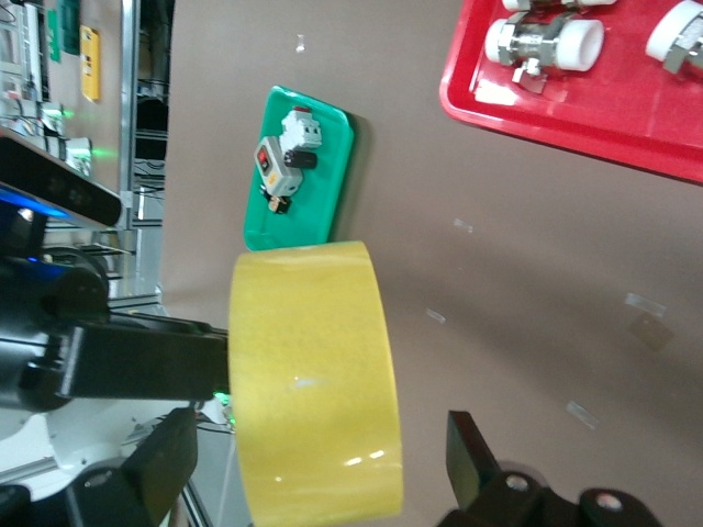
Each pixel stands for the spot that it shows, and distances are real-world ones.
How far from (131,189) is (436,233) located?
1.823 metres

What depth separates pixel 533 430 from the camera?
1.560ft

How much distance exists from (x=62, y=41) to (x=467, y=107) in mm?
2740

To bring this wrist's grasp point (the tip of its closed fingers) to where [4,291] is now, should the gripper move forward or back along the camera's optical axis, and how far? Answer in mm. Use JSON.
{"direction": "forward", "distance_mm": 37}

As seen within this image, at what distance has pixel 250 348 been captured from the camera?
132mm

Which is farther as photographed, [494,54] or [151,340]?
[494,54]

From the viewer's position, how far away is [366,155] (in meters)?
0.653

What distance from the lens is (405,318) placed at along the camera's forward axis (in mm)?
614

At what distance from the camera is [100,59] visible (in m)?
2.060

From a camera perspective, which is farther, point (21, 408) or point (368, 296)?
point (21, 408)

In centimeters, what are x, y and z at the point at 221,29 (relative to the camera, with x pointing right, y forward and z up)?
(-31.8, 100.7, 56.5)

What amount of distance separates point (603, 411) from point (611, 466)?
2.14 inches

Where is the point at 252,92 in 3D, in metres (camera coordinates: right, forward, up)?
(-0.220, 0.912, 0.372)

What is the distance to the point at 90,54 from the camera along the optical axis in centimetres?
207.4

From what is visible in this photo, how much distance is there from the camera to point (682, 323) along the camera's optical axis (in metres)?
0.364

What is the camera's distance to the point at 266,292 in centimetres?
14.5

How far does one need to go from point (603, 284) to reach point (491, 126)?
0.659ft

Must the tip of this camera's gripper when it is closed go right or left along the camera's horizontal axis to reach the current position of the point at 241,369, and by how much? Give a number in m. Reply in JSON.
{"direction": "left", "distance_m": 0.024}

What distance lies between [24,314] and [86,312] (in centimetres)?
3.4

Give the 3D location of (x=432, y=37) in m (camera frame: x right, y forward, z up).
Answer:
(0.100, 0.543, 0.292)

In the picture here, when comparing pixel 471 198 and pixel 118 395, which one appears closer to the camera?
pixel 118 395

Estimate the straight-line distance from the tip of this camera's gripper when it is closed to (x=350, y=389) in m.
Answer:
0.042

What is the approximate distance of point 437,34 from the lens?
536mm

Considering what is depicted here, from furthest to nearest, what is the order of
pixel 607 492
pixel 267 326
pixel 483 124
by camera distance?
pixel 483 124, pixel 267 326, pixel 607 492

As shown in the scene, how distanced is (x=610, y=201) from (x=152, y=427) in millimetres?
878

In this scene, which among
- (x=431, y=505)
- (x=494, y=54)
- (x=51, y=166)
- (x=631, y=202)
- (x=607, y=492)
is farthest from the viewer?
(x=431, y=505)

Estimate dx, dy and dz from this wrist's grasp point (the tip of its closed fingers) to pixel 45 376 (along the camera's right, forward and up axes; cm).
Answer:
(-13.1, 3.0, 0.9)
